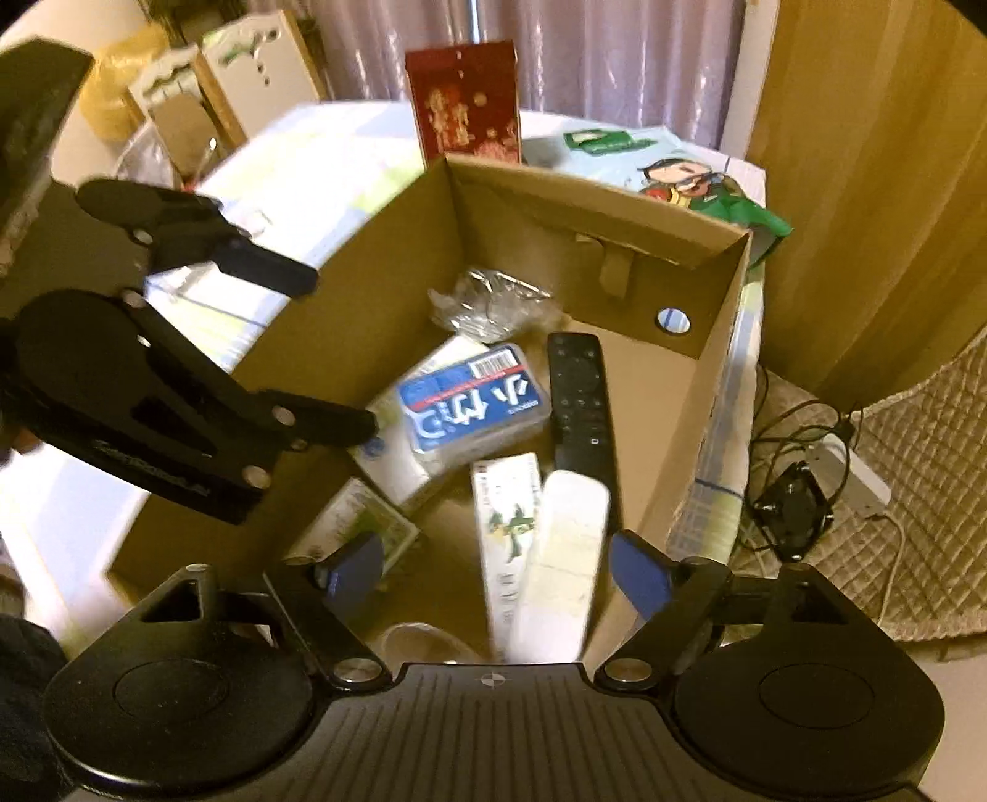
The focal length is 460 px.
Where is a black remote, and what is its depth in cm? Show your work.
Position in the image: (580, 405)
Endpoints: (554, 435), (612, 430)
Size in the image = sqrt((612 - 554)^2 + (435 - 430)^2) = 58 px
Real size: about 3.9 cm
Depth = focal length * real size / size in the image = 460 * 3.9 / 58 = 30.9 cm
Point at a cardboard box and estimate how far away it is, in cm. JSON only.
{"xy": [618, 257], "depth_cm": 28.1}
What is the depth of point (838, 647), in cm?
5.0
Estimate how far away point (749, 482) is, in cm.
58.3
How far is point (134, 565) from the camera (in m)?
0.171
